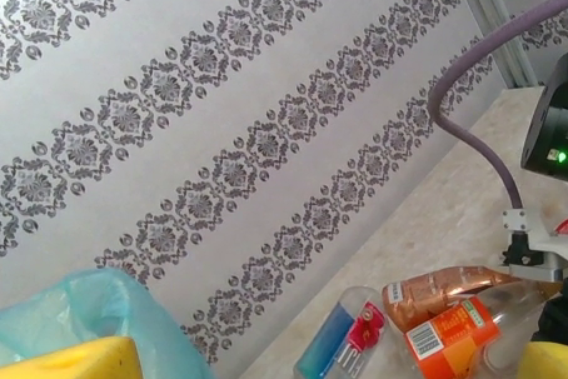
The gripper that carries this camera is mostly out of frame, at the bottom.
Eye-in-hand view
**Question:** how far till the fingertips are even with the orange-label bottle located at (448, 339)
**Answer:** About 9.9 inches.

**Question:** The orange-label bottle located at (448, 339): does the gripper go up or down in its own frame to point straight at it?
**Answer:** Down.

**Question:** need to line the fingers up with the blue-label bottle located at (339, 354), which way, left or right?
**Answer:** Right.

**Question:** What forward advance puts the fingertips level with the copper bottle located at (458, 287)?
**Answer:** About 12.3 inches.

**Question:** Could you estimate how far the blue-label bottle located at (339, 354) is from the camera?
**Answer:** About 19.8 inches.

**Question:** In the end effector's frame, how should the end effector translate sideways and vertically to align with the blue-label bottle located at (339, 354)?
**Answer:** 0.5 inches to the right, then 12.0 inches down.

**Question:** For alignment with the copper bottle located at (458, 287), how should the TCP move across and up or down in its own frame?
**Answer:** 4.9 inches to the right, then 8.7 inches down.

